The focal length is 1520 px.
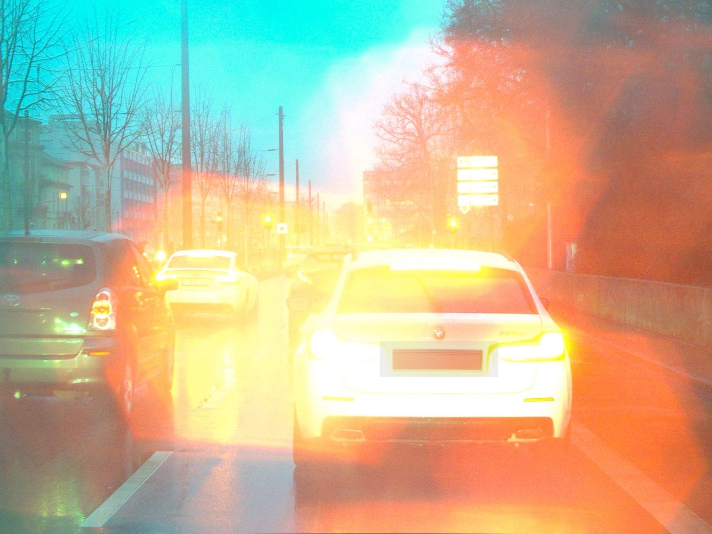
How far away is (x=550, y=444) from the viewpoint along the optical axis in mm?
9194

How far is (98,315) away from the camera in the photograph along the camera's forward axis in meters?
11.9

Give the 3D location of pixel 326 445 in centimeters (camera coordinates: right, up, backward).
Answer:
(-17, -107, -920)

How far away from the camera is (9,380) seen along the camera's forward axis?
1162cm

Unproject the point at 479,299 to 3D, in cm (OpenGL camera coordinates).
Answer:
(75, -20, -922)

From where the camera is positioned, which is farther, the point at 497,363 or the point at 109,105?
the point at 109,105

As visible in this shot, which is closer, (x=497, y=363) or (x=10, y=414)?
(x=497, y=363)

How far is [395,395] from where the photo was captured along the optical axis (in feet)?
30.2

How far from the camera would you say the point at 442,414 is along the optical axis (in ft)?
30.0

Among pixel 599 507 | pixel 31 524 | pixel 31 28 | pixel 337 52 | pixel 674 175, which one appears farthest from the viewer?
pixel 337 52

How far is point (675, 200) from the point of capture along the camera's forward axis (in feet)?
96.1

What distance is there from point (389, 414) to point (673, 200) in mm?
20943

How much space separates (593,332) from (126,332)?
4.13 m

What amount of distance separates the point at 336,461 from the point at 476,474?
0.85 m

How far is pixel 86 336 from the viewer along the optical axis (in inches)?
463

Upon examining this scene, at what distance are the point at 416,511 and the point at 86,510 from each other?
135 inches

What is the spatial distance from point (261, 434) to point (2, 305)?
3.42m

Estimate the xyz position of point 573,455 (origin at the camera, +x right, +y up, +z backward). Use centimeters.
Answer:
(131, -113, -920)

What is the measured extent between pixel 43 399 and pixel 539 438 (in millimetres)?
4303

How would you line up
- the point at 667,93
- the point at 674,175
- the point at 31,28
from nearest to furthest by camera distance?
the point at 31,28, the point at 674,175, the point at 667,93

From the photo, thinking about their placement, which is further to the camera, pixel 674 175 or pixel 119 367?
pixel 674 175

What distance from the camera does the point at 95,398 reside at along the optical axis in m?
11.7

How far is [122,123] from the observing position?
35.8m
